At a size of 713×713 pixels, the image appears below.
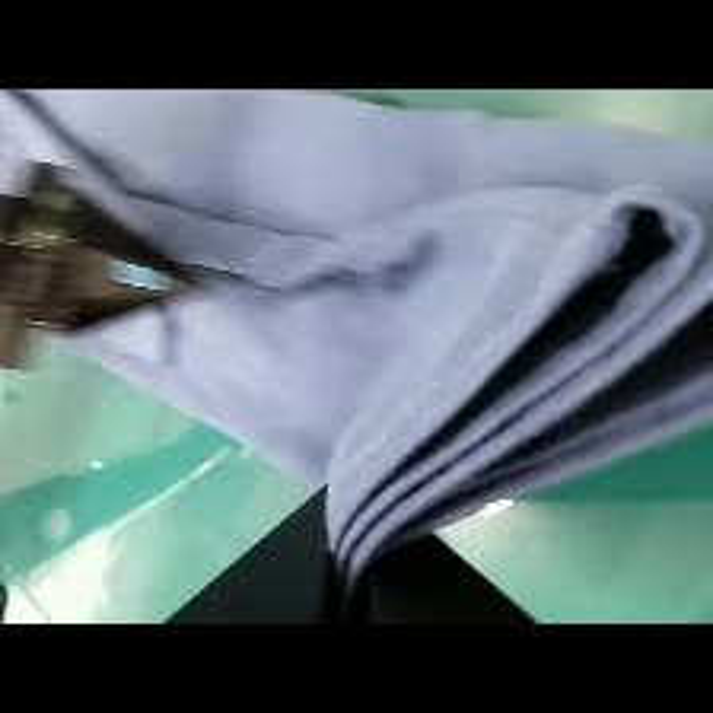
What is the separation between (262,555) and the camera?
0.412 ft

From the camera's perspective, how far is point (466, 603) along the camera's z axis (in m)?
0.112

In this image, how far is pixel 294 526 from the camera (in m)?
0.139

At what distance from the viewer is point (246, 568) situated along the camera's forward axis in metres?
0.120

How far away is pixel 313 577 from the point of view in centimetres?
12.0
